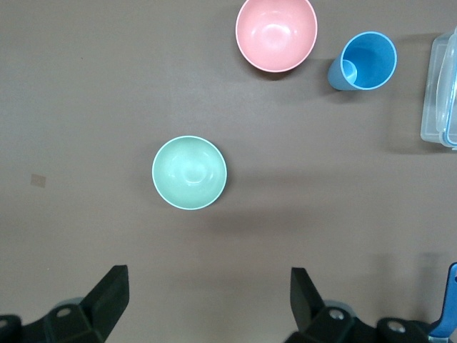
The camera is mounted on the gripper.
- Lining up with the bowl at pixel (189, 168) — what's the left/right and up/down move for the gripper, in cm? Round it. Just the number. Use signs: + is left and down.
= (6, -2)
- How far ahead, along the approach direction, is the bowl at pixel (189, 168) from the gripper fingers, in cm? Round it. Just the number.
= 38
